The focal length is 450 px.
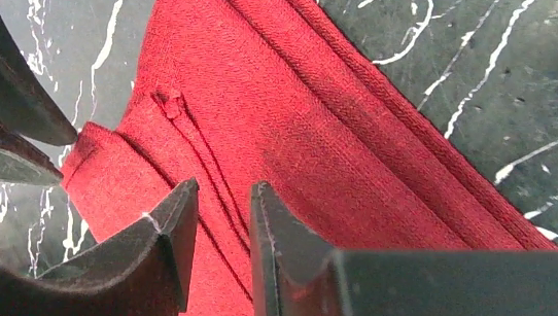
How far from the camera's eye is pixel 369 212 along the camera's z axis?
16.1 cm

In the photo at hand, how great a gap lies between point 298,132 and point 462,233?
0.215ft

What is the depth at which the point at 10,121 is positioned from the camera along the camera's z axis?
196 millimetres

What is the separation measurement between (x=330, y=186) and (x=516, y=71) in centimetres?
7.0

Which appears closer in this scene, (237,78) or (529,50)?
(529,50)

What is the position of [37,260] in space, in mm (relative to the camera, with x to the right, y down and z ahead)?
(-188, 80, 336)

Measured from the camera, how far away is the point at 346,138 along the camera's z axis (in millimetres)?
160

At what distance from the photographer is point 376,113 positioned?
0.155 m

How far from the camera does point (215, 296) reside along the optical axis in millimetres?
209

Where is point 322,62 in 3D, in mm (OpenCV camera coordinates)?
(15, -34, 159)

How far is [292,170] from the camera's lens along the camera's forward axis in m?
0.175

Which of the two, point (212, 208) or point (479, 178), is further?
point (212, 208)

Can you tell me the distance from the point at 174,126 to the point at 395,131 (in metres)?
0.102

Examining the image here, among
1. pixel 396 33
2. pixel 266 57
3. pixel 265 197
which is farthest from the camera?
pixel 266 57

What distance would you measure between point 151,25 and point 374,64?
0.316 ft

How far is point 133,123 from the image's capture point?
21.4 cm

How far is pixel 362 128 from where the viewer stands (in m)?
0.158

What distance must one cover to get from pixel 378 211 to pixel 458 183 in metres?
0.028

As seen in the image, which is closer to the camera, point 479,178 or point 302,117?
point 479,178

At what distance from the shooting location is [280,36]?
6.52 inches

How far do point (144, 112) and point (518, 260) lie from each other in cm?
19.4

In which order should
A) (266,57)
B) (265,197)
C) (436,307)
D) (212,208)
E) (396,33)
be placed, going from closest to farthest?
(436,307) < (265,197) < (396,33) < (266,57) < (212,208)

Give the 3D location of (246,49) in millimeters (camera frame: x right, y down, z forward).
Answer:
(-13, -43, 176)
